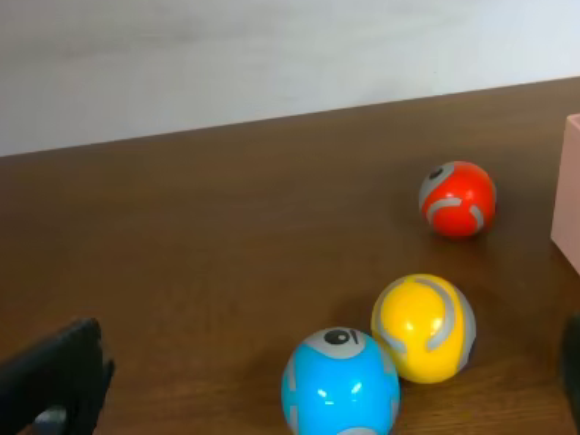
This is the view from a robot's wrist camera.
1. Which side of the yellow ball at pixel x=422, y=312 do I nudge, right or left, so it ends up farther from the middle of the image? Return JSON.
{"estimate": "left"}
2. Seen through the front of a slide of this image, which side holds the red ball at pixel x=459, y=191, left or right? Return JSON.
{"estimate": "right"}
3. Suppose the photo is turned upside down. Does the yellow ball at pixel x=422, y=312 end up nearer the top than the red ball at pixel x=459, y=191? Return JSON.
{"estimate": "yes"}
